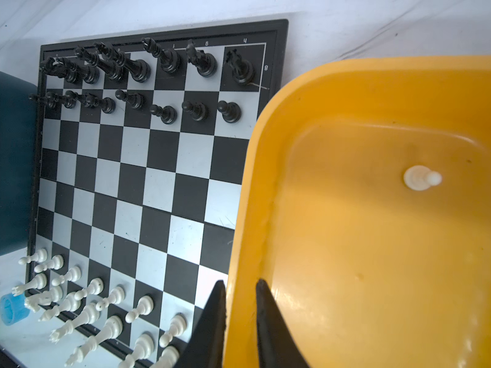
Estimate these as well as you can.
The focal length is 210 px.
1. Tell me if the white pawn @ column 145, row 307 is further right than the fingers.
No
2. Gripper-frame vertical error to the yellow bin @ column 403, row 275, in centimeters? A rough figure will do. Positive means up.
-4
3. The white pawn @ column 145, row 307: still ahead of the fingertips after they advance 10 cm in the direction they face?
No
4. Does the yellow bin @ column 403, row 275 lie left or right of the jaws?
right
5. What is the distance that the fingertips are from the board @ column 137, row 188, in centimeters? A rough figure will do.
16
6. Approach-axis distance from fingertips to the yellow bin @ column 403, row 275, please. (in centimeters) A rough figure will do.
4
